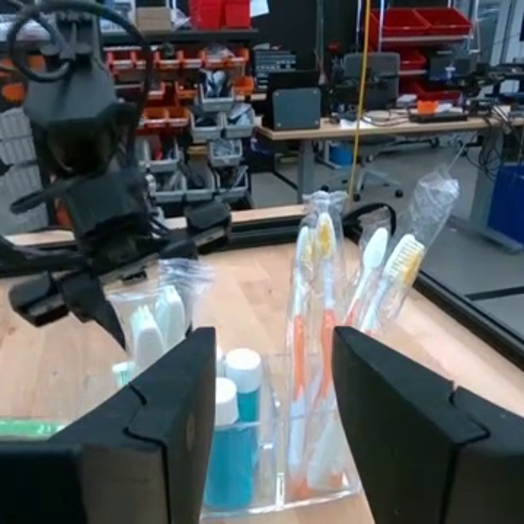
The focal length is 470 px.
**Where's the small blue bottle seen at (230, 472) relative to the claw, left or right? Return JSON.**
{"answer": "left"}

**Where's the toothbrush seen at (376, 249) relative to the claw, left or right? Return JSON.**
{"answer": "right"}

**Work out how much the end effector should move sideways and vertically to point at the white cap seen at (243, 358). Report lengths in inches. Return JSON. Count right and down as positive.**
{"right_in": -0.1, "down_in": 4.3}

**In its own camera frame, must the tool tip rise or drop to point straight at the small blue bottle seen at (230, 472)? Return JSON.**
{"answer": "down"}

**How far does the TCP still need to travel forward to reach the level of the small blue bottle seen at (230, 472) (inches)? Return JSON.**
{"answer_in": 5.3}

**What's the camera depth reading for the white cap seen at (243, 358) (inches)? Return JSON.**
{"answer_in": 12.1}

